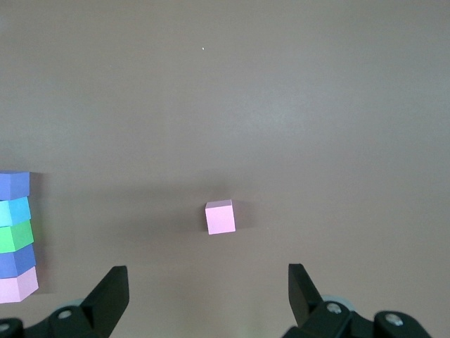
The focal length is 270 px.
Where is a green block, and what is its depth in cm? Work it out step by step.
Position in the image: (16, 236)
Edge pixels: (12, 226), (18, 249)
Apparent size = sqrt((18 - 12)^2 + (249 - 226)^2) = 24 px
True size ≈ 5.8 cm
Depth = focal length * true size / apparent size = 270 * 5.8 / 24 = 65.2 cm
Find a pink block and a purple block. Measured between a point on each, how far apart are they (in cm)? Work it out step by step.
Pink block: at (219, 211), depth ≈ 60.4 cm
Purple block: at (15, 182), depth ≈ 62.2 cm
Offset across the image ≈ 47.7 cm
Depth offset = 62.2 - 60.4 = 1.8 cm
Distance = sqrt(offset across the image^2 + depth offset^2) = sqrt(47.7^2 + 1.8^2) = 47.7 cm
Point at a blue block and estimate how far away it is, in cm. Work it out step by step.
Position in the image: (17, 262)
Edge pixels: (13, 252), (20, 274)
Apparent size = sqrt((20 - 13)^2 + (274 - 252)^2) = 23 px
True size ≈ 5.5 cm
Depth = focal length * true size / apparent size = 270 * 5.5 / 23 = 64.6 cm
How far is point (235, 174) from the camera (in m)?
0.651
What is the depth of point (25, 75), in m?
0.636
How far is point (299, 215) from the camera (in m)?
0.659
